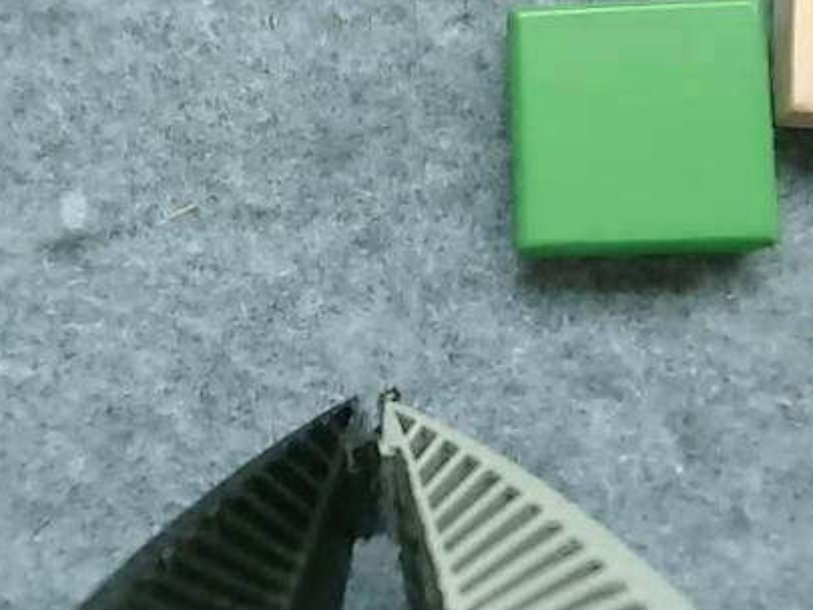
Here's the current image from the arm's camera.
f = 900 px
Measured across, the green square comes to 0.035 meters.
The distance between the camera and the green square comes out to 0.124 meters.
